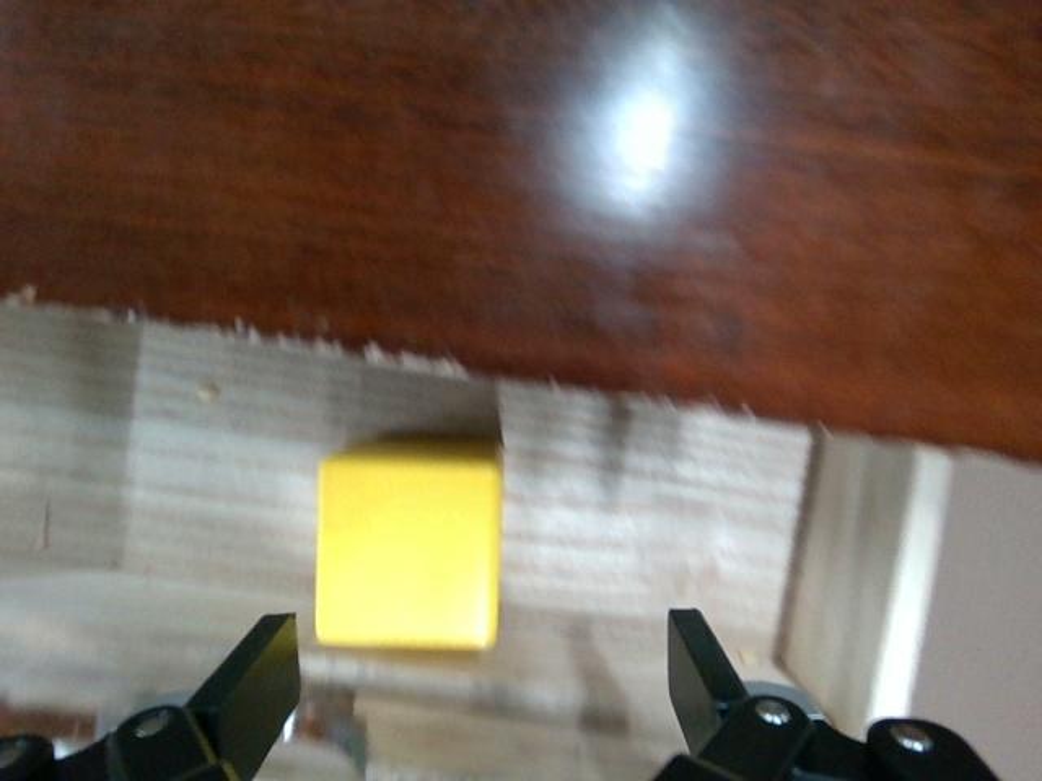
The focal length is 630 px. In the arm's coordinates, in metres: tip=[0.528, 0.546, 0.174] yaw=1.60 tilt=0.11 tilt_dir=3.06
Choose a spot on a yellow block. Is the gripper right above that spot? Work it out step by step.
Yellow block: at (407, 578)
Going straight down, the gripper lands at: (484, 614)
Gap right in the picture ≈ -0.020 m
Gap up in the picture ≈ 0.010 m
Picture right, in the arm's axes = (cos(yaw), sin(yaw)) = (cos(1.60), sin(1.60)) = (-0.029, 1.000)
Picture up, in the arm's axes = (-sin(yaw), cos(yaw)) = (-1.000, -0.029)
Move = gap right * picture right + gap up * picture up = -0.020 * (-0.029, 1.000) + 0.010 * (-1.000, -0.029) = (-0.009, -0.020) m
Goal = tip + move = (0.528, 0.546) + (-0.009, -0.020) = (0.519, 0.526) m
Length of the move = sqrt((-0.009)^2 + (-0.020)^2) = 0.022 m
Lined up (within 0.02 m)? 0.022 >= 0.02, so no
